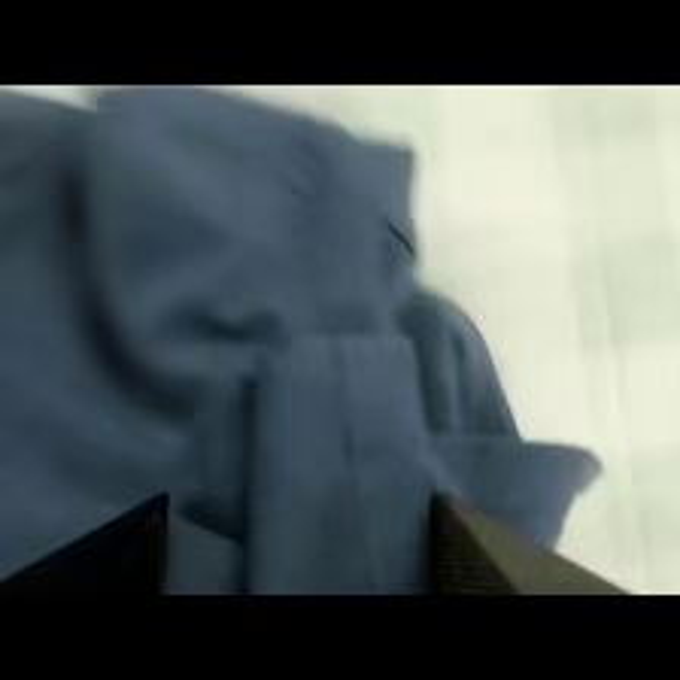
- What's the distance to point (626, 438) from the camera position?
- Approx. 0.261 m
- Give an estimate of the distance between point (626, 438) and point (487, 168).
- Approx. 0.113 m
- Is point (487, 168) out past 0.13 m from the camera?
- Yes
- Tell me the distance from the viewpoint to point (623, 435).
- Approx. 0.261 m
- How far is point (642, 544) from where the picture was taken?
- Approx. 0.263 m
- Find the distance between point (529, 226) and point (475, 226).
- Approx. 0.021 m
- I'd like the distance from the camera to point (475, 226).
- Approx. 0.248 m
